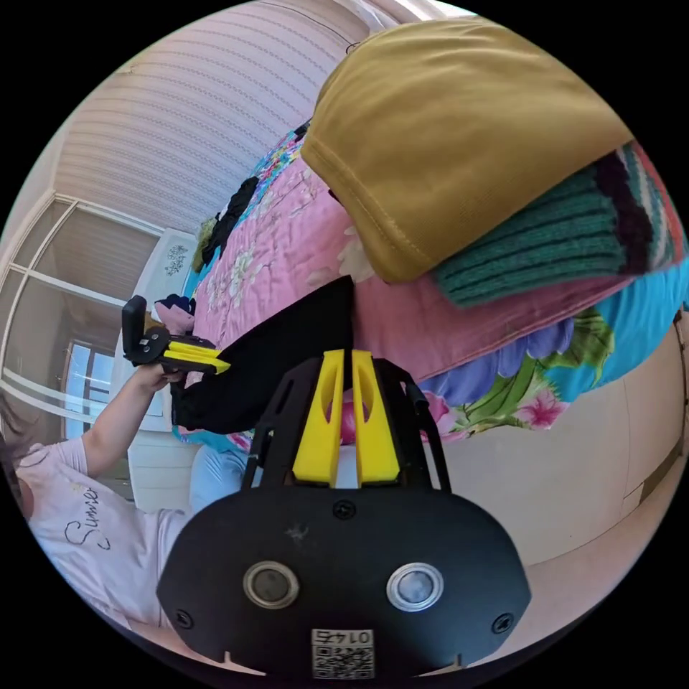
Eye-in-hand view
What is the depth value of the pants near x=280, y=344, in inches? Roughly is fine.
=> 11 in.
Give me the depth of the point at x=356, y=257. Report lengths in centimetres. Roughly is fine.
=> 23 cm.
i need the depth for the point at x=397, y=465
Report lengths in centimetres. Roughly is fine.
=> 6 cm.
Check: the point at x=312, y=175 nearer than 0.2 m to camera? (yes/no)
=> No.
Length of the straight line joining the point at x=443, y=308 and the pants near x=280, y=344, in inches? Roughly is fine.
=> 8 in.
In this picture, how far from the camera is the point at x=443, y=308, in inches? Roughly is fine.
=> 6 in.
